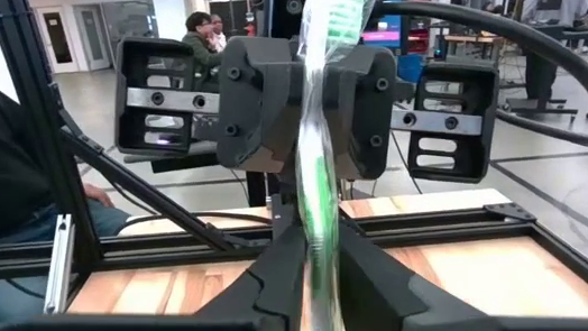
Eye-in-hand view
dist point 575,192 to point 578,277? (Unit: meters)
2.630
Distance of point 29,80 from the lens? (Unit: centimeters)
45.8
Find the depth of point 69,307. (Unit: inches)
19.6
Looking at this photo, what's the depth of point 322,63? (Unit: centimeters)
10.4
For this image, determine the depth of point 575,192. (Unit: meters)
2.605
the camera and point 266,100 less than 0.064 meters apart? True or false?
False
